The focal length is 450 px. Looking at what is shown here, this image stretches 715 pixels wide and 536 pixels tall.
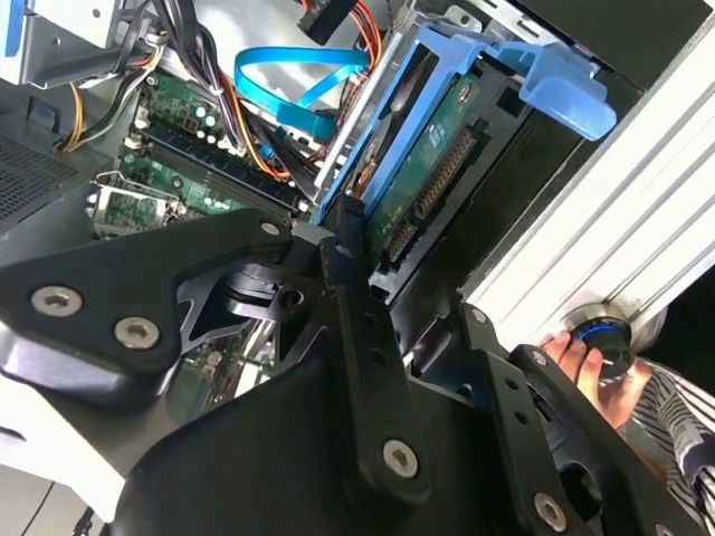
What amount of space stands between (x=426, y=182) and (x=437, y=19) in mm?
108

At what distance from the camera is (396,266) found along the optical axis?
13.1 cm

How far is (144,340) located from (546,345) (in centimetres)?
49.1

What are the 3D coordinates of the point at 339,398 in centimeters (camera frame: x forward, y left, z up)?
(7.3, 0.3, -2.2)

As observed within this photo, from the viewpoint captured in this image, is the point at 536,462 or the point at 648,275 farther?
the point at 648,275

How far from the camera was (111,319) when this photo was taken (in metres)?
0.07

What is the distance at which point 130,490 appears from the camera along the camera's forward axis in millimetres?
52

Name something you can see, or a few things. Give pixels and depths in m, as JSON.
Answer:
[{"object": "disk", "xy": [430, 168], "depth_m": 0.123}]

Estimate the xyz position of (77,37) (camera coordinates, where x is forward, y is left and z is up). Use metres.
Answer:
(0.236, 0.150, 0.124)

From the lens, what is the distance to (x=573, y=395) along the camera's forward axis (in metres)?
0.11

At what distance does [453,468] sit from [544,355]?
0.200 feet

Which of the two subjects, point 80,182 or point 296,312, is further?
point 80,182

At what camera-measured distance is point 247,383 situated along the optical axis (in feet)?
1.56

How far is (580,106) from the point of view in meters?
0.10

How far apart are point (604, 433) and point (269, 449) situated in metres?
0.08

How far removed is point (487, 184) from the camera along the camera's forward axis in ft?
0.38

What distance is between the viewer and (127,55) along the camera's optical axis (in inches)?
10.79

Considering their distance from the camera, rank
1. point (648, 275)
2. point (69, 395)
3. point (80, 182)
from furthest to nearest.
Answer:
point (648, 275)
point (80, 182)
point (69, 395)
